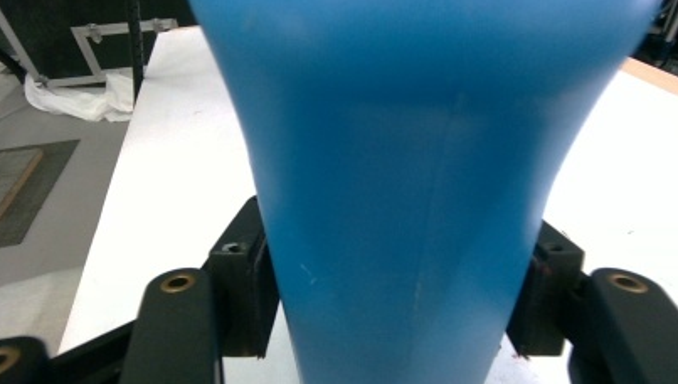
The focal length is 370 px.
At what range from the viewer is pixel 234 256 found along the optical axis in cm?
7.3

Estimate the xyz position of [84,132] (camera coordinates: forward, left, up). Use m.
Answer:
(1.629, 1.126, 0.265)

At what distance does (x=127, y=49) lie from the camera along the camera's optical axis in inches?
65.70

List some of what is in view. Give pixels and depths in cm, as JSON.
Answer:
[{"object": "bottle", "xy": [392, 162], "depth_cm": 4.6}]

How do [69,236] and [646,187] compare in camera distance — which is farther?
[69,236]

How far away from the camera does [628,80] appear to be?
36.9 cm

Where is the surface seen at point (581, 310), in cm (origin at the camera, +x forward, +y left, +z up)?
(6.8, -4.6, -2.2)

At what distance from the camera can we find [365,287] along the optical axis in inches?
2.37

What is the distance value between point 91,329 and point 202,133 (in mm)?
179

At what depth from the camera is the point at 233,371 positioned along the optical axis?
0.528ft

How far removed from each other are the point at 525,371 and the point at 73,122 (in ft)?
6.78

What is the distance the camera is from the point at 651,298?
6.0 cm

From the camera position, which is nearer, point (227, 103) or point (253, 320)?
point (253, 320)

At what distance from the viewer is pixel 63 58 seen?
5.529 feet

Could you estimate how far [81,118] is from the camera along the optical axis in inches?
67.59

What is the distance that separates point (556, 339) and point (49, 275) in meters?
0.44

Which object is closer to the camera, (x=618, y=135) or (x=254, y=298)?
(x=254, y=298)
